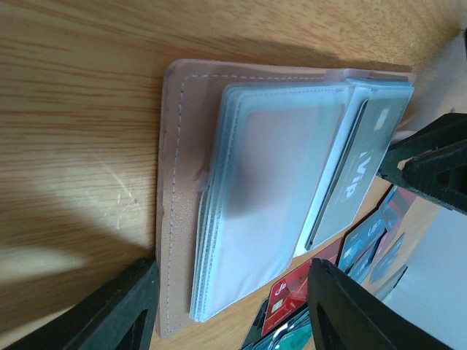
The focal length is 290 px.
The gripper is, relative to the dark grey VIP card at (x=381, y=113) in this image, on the left.
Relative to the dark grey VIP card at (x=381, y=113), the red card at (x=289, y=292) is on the left in the image.
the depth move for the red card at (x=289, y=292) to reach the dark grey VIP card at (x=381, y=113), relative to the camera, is closer
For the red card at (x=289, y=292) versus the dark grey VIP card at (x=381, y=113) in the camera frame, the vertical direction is down.
